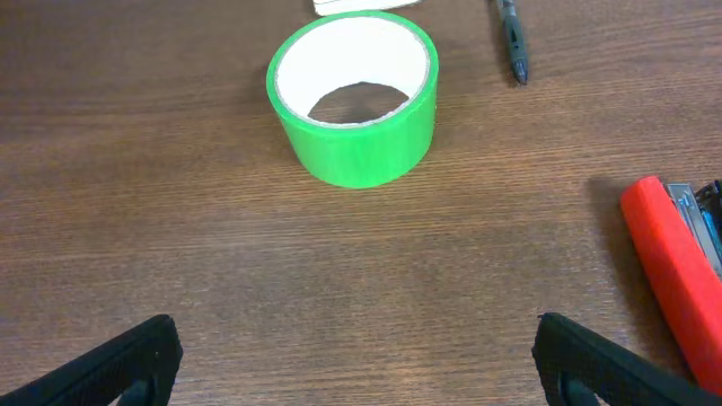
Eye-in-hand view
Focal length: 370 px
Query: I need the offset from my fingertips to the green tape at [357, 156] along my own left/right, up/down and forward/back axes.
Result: Left by 0.1 in, up by 0.5 in and forward by 4.1 in.
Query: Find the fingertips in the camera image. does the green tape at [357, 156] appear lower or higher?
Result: Higher.
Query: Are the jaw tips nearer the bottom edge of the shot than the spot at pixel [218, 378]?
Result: No.
